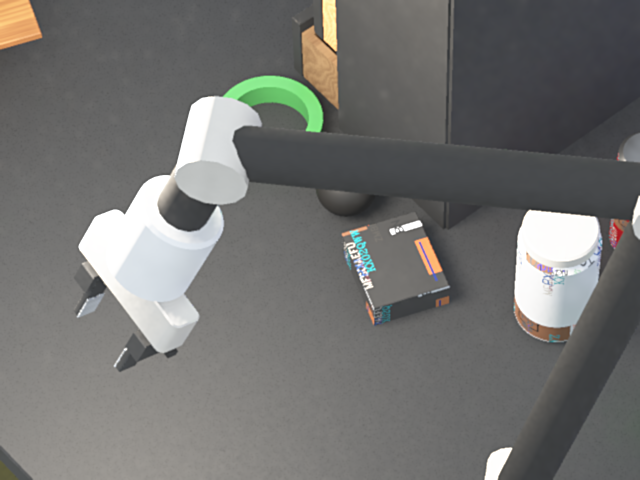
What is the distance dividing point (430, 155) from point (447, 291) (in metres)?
0.590

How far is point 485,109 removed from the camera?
2418 millimetres

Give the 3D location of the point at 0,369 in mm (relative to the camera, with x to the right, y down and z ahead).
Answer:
(-285, 116, 2452)

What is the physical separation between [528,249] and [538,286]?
1.59 inches

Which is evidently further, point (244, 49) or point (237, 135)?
point (244, 49)

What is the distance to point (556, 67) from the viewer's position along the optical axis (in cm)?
245.5

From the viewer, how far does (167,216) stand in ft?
6.515

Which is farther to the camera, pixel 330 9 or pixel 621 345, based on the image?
pixel 330 9

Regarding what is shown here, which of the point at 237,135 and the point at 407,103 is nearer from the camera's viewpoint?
the point at 237,135

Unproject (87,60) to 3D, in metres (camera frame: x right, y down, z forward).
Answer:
(-0.224, -0.173, 2.650)

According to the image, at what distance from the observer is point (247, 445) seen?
240.2 cm

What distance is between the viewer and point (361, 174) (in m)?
1.899

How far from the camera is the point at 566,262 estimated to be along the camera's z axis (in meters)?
2.349

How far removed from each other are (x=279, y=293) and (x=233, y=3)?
34.4 centimetres

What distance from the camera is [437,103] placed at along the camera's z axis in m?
2.385

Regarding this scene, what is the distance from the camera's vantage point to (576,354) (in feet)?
6.557

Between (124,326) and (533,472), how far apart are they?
49.2 cm
